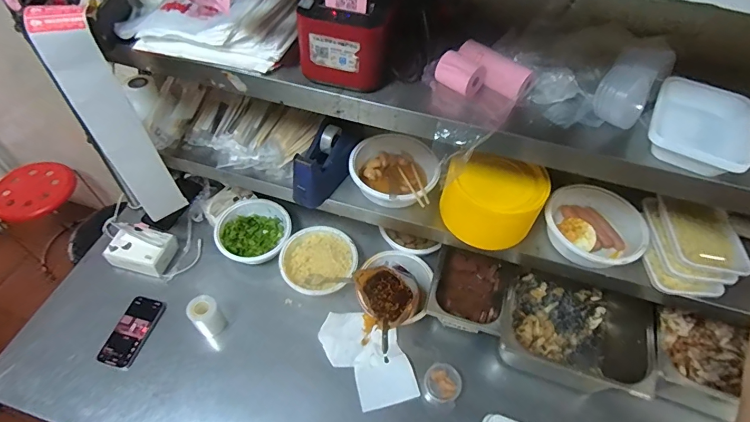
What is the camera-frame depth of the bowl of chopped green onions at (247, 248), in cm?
99.3
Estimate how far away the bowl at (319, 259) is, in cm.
94.6
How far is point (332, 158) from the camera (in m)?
0.764
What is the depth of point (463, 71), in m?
0.579
